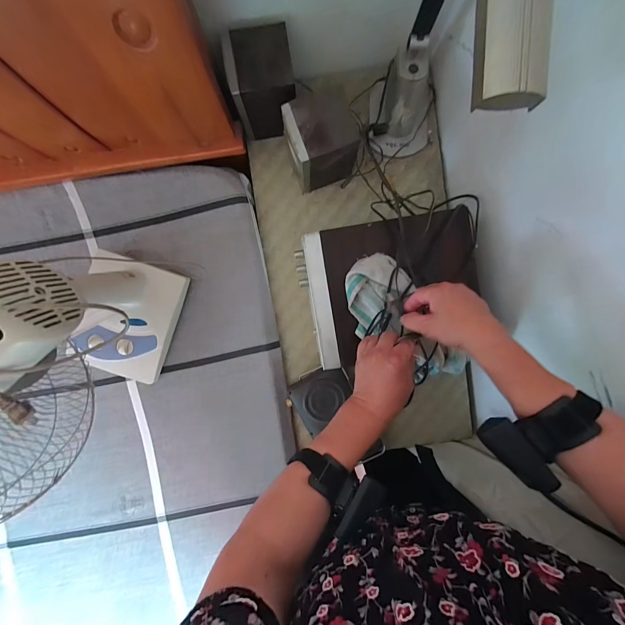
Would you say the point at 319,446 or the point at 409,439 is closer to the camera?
the point at 319,446

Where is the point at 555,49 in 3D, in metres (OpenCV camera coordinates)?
(0.281, -0.304, 0.340)

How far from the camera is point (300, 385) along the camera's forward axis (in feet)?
1.926

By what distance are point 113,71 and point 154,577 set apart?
87.9 centimetres

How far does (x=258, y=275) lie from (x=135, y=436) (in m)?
0.410

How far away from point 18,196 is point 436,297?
77.1 centimetres

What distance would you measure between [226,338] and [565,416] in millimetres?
521

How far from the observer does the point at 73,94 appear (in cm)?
41.2

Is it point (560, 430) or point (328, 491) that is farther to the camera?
point (328, 491)

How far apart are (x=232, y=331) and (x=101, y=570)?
1.834ft

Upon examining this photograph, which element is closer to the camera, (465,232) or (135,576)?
(465,232)

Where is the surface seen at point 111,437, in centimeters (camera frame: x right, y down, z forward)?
(-39.9, 24.7, 58.4)

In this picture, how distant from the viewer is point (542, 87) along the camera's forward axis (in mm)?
240

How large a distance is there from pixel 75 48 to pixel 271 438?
0.642m

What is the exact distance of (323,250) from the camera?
1.553 feet

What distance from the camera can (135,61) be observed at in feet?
1.179

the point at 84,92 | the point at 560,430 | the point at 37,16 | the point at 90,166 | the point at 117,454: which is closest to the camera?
the point at 560,430

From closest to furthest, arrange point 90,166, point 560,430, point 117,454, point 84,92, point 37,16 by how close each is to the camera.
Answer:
point 560,430, point 37,16, point 84,92, point 90,166, point 117,454

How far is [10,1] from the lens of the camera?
0.292 meters

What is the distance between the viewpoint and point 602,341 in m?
0.344

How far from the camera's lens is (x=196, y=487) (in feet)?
1.972

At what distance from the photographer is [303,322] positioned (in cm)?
62.3

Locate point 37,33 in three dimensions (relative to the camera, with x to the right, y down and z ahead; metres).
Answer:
(-0.303, -0.307, 0.324)
